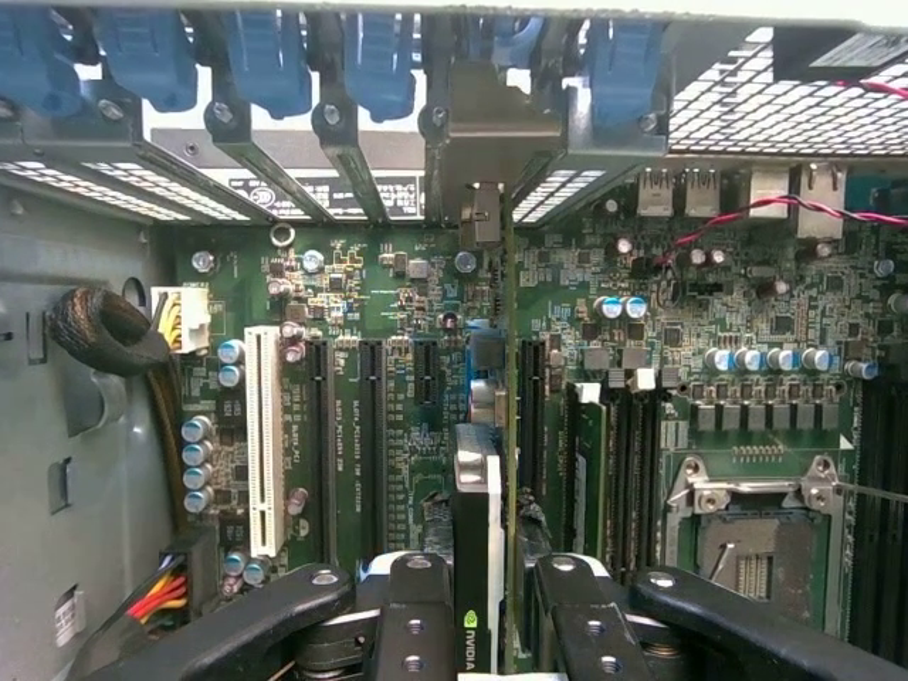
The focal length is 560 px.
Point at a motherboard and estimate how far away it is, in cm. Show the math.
Location: (688, 383)
Opposite edges: (183, 380), (859, 429)
Apparent size = sqrt((859 - 183)^2 + (429 - 380)^2) = 678 px
Real size ≈ 27.4 cm
Depth = focal length * real size / apparent size = 560 * 27.4 / 678 = 22.6 cm
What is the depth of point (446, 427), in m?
0.22
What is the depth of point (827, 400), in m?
0.23
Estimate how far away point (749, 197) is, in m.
0.19
